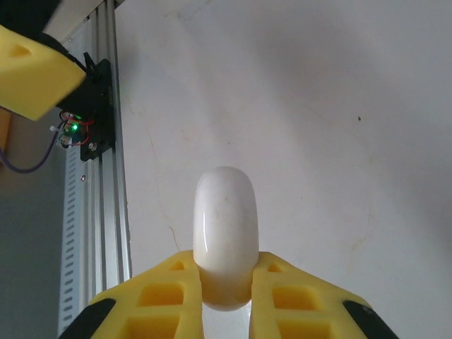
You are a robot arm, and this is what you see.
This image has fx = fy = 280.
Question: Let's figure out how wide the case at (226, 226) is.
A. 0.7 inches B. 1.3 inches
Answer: A

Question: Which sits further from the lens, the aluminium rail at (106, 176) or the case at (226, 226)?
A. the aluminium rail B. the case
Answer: A

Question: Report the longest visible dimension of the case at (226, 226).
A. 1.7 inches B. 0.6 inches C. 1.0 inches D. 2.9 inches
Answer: A

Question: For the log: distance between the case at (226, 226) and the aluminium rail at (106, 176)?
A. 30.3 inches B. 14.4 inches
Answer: B

